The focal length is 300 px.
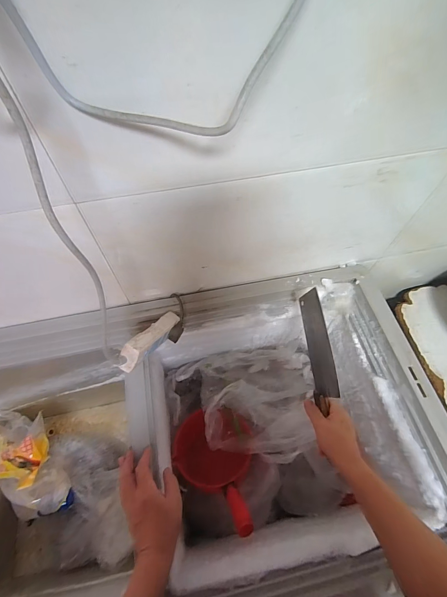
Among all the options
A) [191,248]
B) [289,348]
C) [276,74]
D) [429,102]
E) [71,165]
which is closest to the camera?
[276,74]

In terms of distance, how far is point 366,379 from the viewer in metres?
0.679

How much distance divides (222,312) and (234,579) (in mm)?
464

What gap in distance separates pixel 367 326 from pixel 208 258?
391mm

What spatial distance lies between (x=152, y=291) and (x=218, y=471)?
0.560 meters

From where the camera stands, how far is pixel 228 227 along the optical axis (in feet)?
1.702

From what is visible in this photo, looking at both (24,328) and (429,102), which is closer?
(429,102)

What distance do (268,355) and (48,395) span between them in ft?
2.175

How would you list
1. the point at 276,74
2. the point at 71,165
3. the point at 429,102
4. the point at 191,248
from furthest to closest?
the point at 191,248 → the point at 429,102 → the point at 71,165 → the point at 276,74

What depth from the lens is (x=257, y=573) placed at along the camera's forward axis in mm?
494

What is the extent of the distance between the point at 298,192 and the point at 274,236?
0.111 m

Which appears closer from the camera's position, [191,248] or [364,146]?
[364,146]

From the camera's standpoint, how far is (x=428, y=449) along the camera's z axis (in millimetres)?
561

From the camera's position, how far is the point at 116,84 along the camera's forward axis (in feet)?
0.968

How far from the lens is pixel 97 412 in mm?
1108

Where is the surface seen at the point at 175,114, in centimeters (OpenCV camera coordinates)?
(-5.5, -21.0, 33.4)

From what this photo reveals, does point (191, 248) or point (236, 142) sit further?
point (191, 248)

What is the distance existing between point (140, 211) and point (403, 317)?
81.8 centimetres

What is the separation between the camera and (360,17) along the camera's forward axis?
284 mm

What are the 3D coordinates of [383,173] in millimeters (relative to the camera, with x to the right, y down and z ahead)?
(259, -203, 483)

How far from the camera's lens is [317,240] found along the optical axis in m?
0.636

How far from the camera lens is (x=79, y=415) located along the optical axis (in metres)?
1.100

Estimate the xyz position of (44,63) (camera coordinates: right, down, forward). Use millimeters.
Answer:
(-157, -206, 254)
